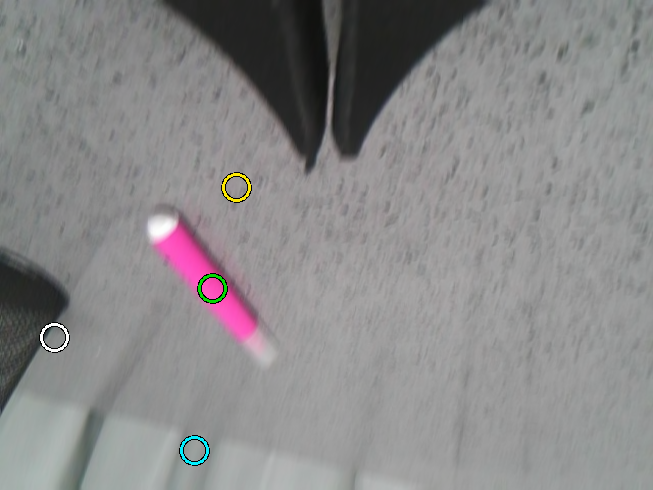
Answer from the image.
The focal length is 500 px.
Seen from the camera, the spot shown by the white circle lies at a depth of 0.403 metres.
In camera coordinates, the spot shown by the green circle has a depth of 0.260 metres.
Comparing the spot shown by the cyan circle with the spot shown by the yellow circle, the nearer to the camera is the spot shown by the yellow circle.
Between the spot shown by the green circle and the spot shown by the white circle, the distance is 0.217 metres.
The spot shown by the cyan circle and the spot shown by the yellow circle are 0.442 metres apart.
